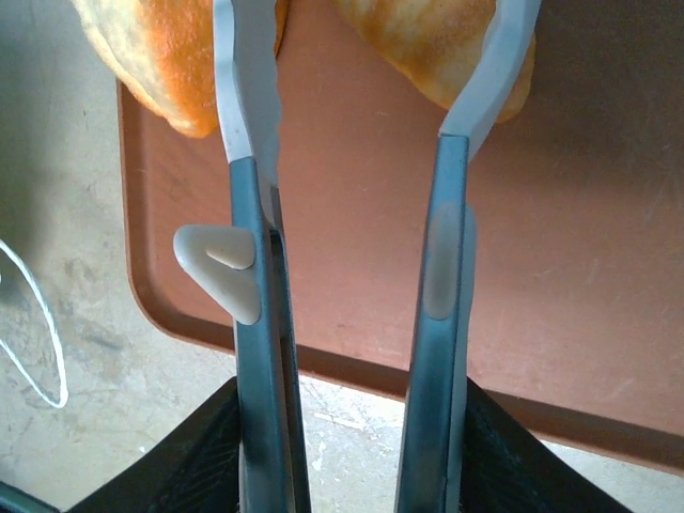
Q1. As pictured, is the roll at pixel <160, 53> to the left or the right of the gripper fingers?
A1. left

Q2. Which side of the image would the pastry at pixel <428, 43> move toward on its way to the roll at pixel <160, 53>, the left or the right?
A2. left

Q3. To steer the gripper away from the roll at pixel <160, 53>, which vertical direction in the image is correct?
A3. down

